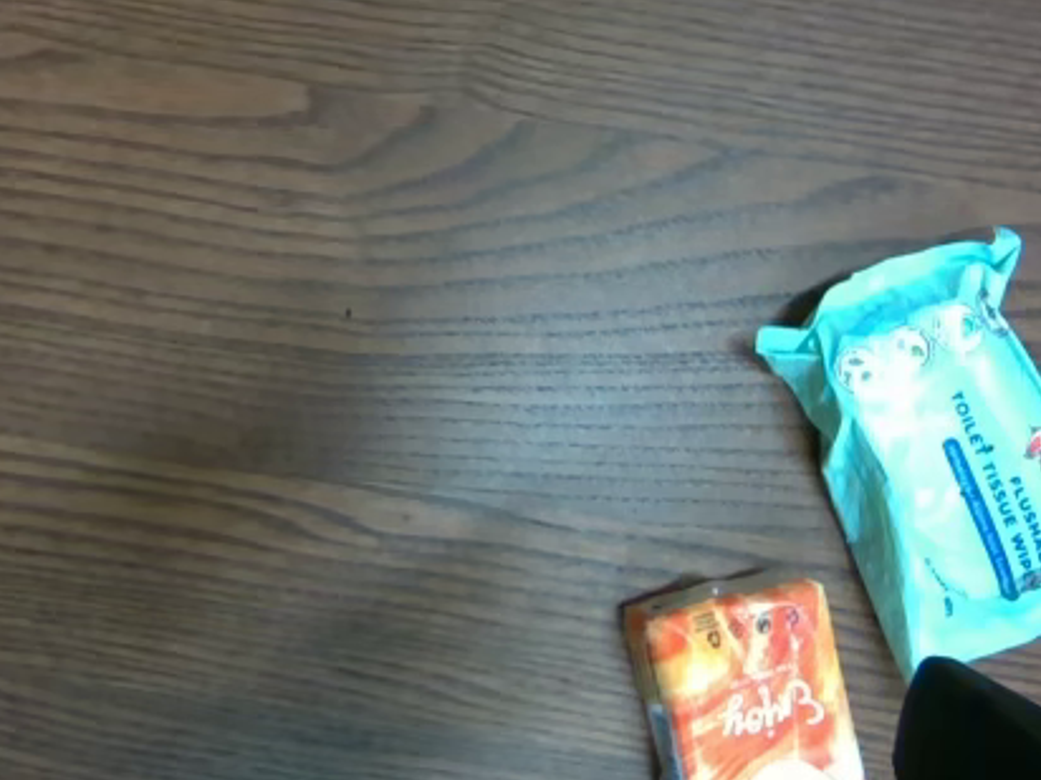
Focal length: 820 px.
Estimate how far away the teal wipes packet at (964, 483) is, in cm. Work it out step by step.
Actual size ≈ 11.6 cm
Edge pixels: (875, 265), (1028, 639)
Size in pixels = sqrt((1028 - 875)^2 + (639 - 265)^2) = 404 px
Depth = focal length * actual size / size in pixels = 820 * 11.6 / 404 = 23.5 cm
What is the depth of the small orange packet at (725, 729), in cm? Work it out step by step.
Actual size ≈ 5.3 cm
Edge pixels: (656, 744), (844, 705)
Size in pixels = sqrt((844 - 656)^2 + (744 - 705)^2) = 192 px
Depth = focal length * actual size / size in pixels = 820 * 5.3 / 192 = 22.6 cm
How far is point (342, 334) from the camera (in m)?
0.255
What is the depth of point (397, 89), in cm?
25.7
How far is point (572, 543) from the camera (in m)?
0.254
